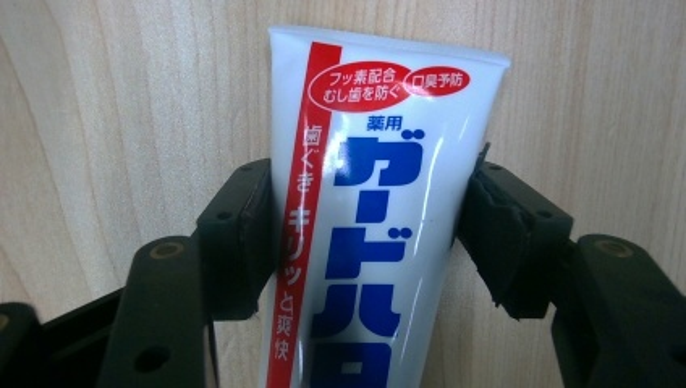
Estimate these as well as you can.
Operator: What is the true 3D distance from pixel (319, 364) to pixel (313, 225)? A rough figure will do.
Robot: 0.03 meters
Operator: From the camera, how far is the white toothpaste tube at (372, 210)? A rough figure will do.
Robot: 0.08 meters
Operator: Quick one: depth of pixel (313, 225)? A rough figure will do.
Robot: 0.08 meters
